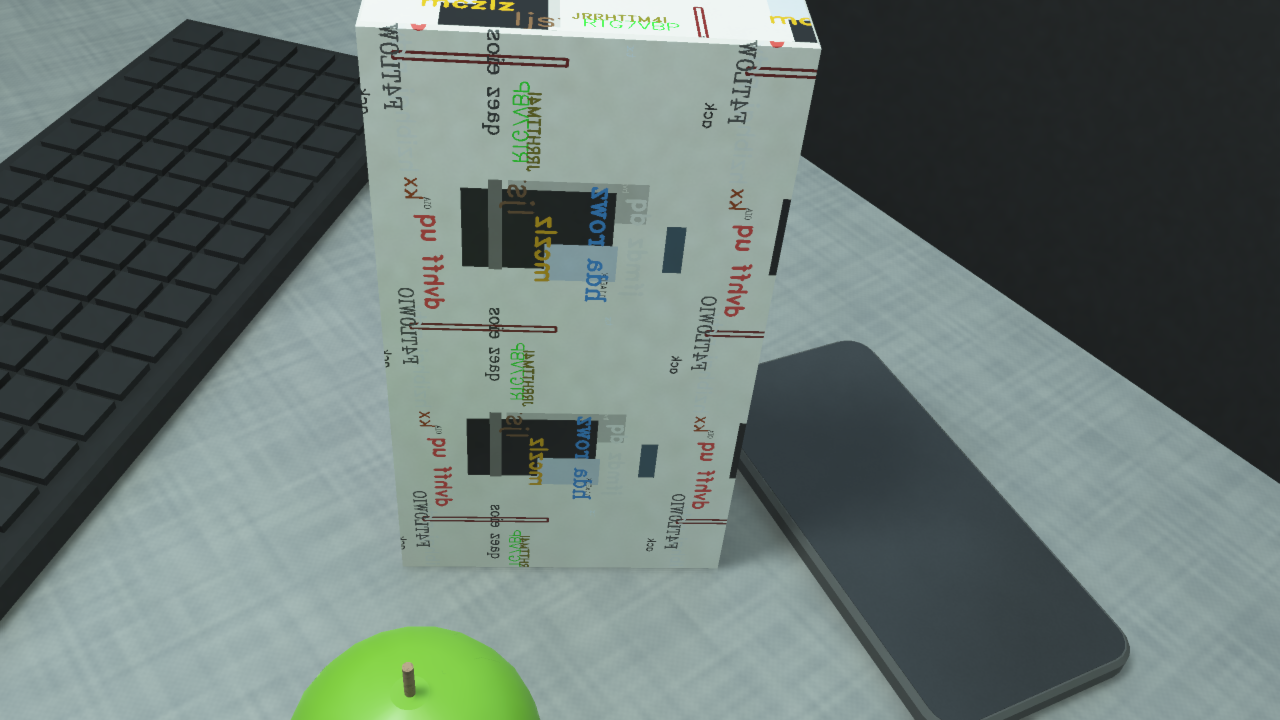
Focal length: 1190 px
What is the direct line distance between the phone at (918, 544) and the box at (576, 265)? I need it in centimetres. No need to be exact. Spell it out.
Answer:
sixteen centimetres
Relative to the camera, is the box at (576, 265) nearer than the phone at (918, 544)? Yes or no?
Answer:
yes
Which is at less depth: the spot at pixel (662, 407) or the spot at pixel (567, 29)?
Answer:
the spot at pixel (567, 29)
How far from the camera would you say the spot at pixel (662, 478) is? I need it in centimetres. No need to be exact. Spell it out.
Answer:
thirty-four centimetres
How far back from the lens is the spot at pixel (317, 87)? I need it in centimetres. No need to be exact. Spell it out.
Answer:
fifty-two centimetres
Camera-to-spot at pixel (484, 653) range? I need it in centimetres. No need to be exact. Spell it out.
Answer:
twenty-eight centimetres
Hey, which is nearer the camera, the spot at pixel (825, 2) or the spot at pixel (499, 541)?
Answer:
the spot at pixel (499, 541)
